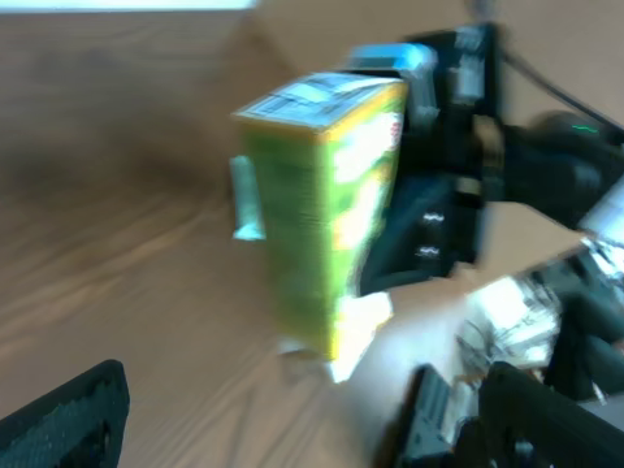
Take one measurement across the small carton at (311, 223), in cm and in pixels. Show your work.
Physical size ≈ 12.1 cm
Endpoints: (303, 341), (322, 73)
Size in pixels = √((322 - 303)² + (341 - 73)²) = 269 px
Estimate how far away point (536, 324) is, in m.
2.64
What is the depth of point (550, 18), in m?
0.69
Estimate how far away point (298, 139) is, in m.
0.13
